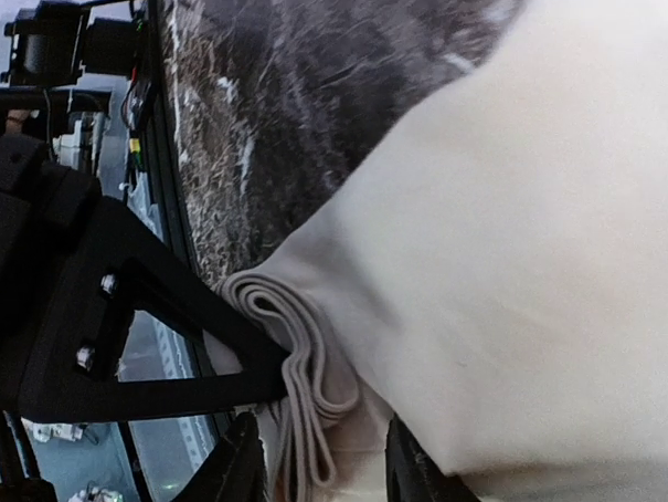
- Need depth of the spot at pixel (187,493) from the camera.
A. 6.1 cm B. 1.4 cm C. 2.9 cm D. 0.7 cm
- A
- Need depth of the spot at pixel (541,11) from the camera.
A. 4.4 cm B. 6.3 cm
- B
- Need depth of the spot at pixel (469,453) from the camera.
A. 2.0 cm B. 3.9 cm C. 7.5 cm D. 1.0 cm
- C
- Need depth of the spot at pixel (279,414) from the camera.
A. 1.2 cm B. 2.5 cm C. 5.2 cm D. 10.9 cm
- D
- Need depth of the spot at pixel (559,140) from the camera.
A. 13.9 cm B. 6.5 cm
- B
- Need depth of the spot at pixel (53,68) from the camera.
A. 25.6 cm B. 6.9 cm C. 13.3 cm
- A
